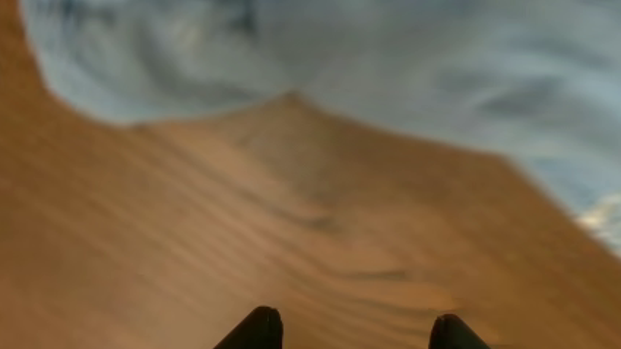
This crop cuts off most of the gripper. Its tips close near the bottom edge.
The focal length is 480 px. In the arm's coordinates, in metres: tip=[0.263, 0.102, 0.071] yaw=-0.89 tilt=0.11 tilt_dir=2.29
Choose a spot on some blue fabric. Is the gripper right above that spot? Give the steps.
Blue fabric: pixel (564, 34)
Spot straight below the gripper: (384, 156)
Error right in the image ≈ 0.054 m
Error up in the image ≈ 0.044 m
Image right, in the arm's axes = (cos(yaw), sin(yaw)) = (cos(-0.89), sin(-0.89)) = (0.629, -0.777)
Image up, in the arm's axes = (-sin(yaw), cos(yaw)) = (0.777, 0.629)
Move = error right × image right + error up × image up = 0.054 × (0.629, -0.777) + 0.044 × (0.777, 0.629) = (0.068, -0.014) m
Target = tip + move = (0.263, 0.102) + (0.068, -0.014) = (0.331, 0.088) m
Distance to move = √(0.068² + (-0.014)²) = 0.069 m
Lined up (within 0.02 m)? 0.069 ≥ 0.02, so no
